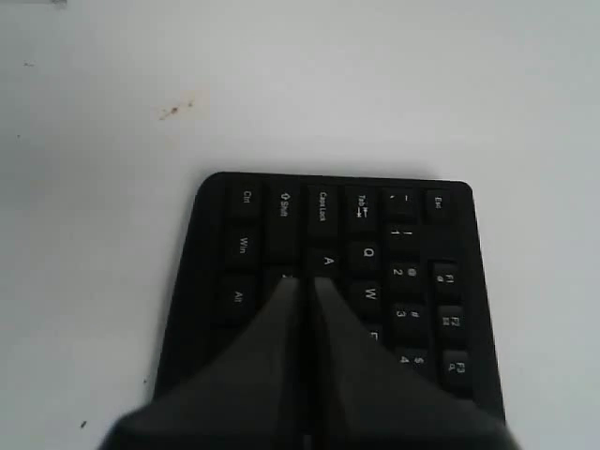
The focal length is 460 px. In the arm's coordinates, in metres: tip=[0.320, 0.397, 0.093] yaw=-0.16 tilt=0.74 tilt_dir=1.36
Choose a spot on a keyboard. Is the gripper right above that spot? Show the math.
Keyboard: pixel (395, 241)
Spot straight below the gripper: (287, 359)
Error right in the picture ~ 0.048 m
Error up in the picture ~ 0.052 m
Picture right, in the arm's axes = (cos(yaw), sin(yaw)) = (cos(-0.16), sin(-0.16)) = (0.987, -0.159)
Picture up, in the arm's axes = (-sin(yaw), cos(yaw)) = (0.159, 0.987)
Move = error right * picture right + error up * picture up = 0.048 * (0.987, -0.159) + 0.052 * (0.159, 0.987) = (0.056, 0.044) m
Target = tip + move = (0.320, 0.397) + (0.056, 0.044) = (0.376, 0.441) m
Length of the move = sqrt(0.056**2 + 0.044**2) = 0.071 m
Lined up (within 0.02 m)? 0.071 >= 0.02, so no
